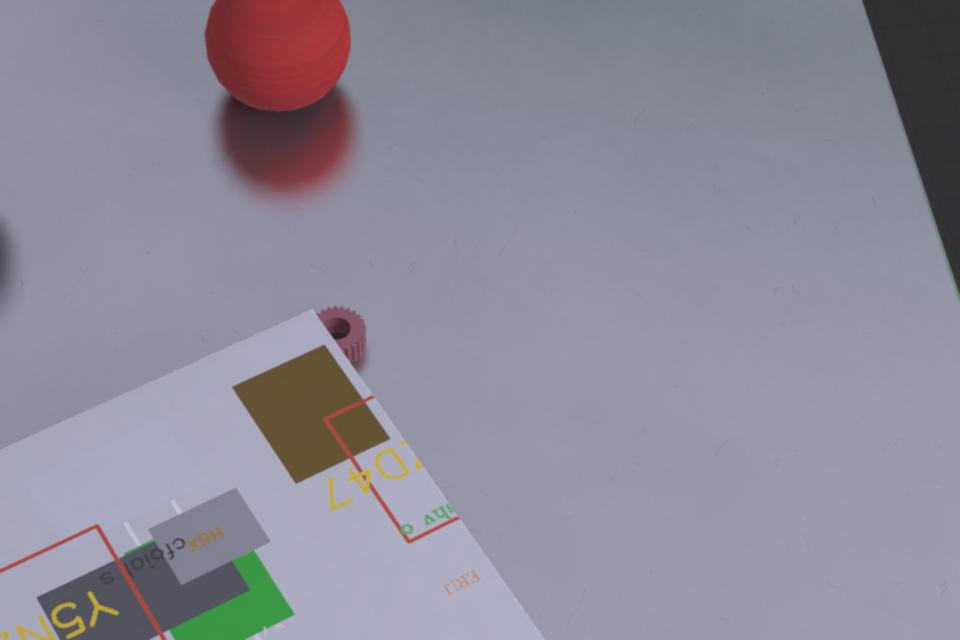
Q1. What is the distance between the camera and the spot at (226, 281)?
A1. 39.9 inches.

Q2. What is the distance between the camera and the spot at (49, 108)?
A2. 42.3 inches.

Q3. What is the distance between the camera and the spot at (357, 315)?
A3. 38.9 inches.

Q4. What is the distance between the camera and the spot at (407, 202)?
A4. 41.0 inches.

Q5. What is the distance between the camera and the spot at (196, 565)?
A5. 33.8 inches.

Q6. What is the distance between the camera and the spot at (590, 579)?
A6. 36.3 inches.

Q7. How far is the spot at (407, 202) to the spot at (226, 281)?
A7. 3.5 inches.

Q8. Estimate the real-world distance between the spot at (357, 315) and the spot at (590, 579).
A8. 6.1 inches.

